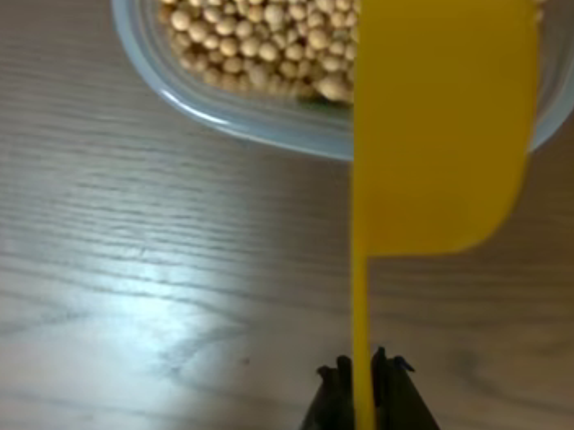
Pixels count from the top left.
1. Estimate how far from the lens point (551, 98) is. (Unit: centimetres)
That's 17.6 centimeters.
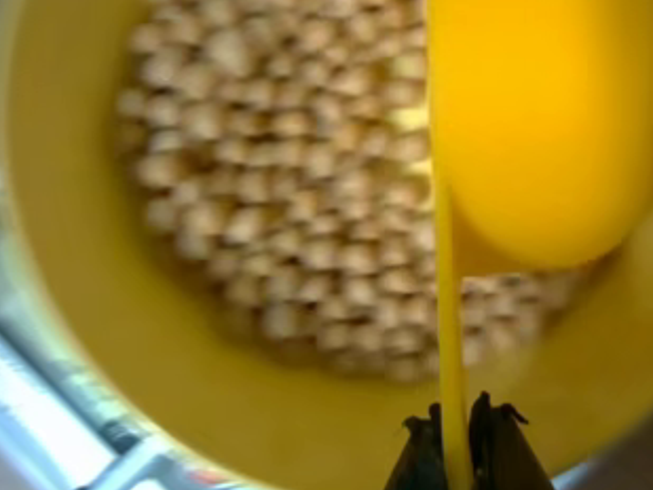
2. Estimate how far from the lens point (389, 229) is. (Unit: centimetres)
That's 15.3 centimeters.
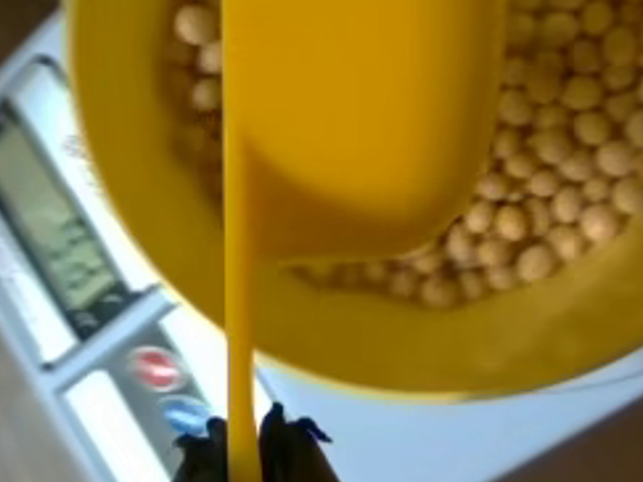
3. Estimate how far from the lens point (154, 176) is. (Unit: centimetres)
That's 15.4 centimeters.
